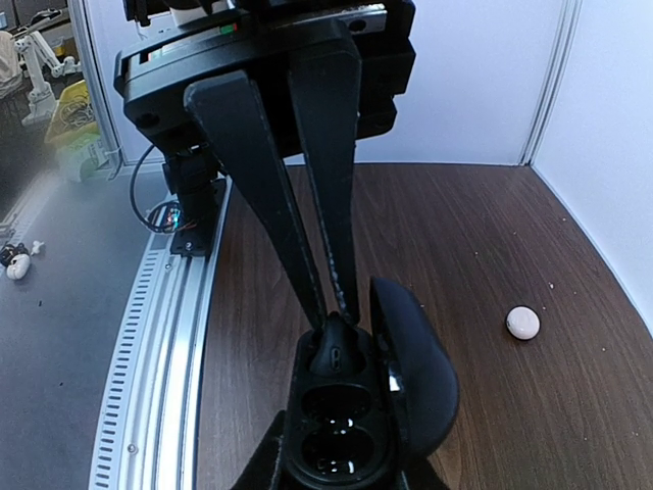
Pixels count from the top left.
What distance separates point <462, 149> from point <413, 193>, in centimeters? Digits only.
24.4
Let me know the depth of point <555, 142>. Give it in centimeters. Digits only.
68.6
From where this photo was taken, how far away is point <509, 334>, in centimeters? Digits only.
42.3
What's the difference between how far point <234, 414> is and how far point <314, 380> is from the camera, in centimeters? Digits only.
26.2
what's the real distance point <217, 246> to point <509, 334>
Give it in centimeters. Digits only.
45.2
